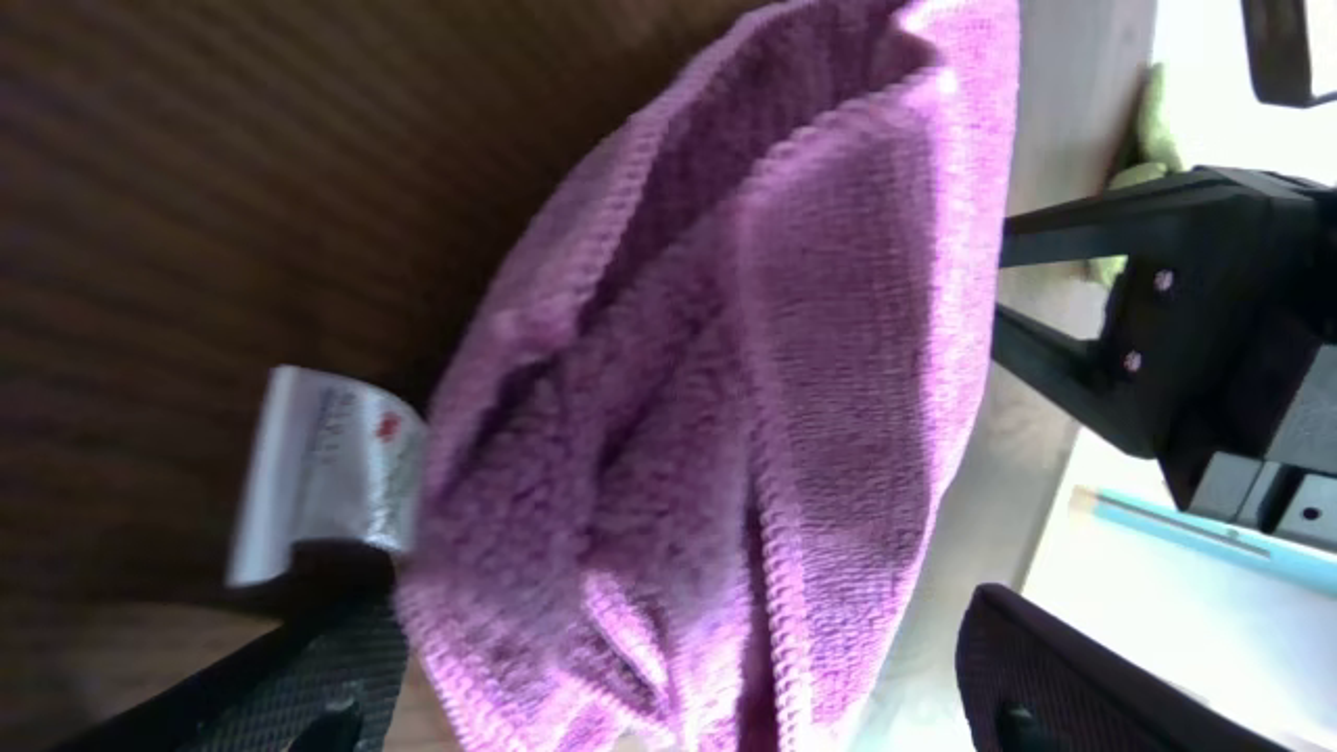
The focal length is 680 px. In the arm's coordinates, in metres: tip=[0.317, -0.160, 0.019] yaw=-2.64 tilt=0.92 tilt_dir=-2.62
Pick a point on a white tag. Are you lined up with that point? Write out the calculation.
White tag: at (337, 452)
Going straight down, the gripper lands at: (667, 617)
Gap right in the image ≈ -0.025 m
Gap up in the image ≈ 0.026 m
Image right, in the arm's axes = (cos(yaw), sin(yaw)) = (cos(-2.64), sin(-2.64)) = (-0.877, -0.481)
Image up, in the arm's axes = (-sin(yaw), cos(yaw)) = (0.481, -0.877)
Move = gap right * image right + gap up * image up = -0.025 * (-0.877, -0.481) + 0.026 * (0.481, -0.877) = (0.034, -0.011) m
Goal = tip + move = (0.317, -0.160) + (0.034, -0.011) = (0.351, -0.171) m
Distance to move = sqrt(0.034^2 + (-0.011)^2) = 0.036 m
Lined up (within 0.02 m)? 0.036 >= 0.02, so no
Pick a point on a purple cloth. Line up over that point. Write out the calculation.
Purple cloth: at (702, 408)
Going straight down, the gripper lands at: (667, 617)
Gap right in the image ≈ 0.011 m
Gap up in the image ≈ 0.028 m
Image right, in the arm's axes = (cos(yaw), sin(yaw)) = (cos(-2.64), sin(-2.64)) = (-0.877, -0.481)
Image up, in the arm's axes = (-sin(yaw), cos(yaw)) = (0.481, -0.877)
Move = gap right * image right + gap up * image up = 0.011 * (-0.877, -0.481) + 0.028 * (0.481, -0.877) = (0.004, -0.030) m
Goal = tip + move = (0.317, -0.160) + (0.004, -0.030) = (0.321, -0.190) m
Distance to move = sqrt(0.004^2 + (-0.030)^2) = 0.030 m
Lined up before moving (within 0.02 m)? 0.030 >= 0.02, so no
